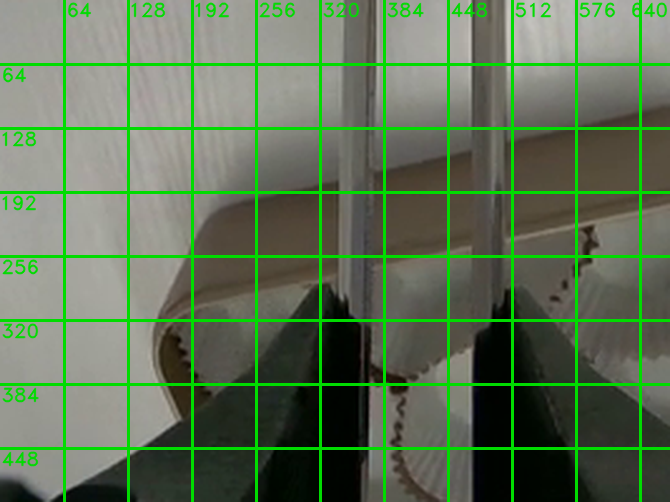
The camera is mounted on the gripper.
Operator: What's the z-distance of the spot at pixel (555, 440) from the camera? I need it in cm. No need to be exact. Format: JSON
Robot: {"value_cm": 9}
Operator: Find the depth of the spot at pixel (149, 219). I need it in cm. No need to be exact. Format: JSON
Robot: {"value_cm": 33}
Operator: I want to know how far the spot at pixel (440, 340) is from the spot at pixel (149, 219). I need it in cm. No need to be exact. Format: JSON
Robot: {"value_cm": 10}
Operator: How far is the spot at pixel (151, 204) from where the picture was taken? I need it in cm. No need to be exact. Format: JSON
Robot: {"value_cm": 33}
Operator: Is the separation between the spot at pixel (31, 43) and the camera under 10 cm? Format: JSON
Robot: {"value": false}
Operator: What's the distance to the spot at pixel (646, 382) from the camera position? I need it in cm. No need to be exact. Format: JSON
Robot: {"value_cm": 34}
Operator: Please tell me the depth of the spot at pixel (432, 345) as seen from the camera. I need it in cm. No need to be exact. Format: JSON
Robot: {"value_cm": 31}
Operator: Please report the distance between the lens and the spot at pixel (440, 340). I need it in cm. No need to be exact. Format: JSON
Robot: {"value_cm": 31}
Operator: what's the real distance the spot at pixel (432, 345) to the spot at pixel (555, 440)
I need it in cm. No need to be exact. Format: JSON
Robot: {"value_cm": 23}
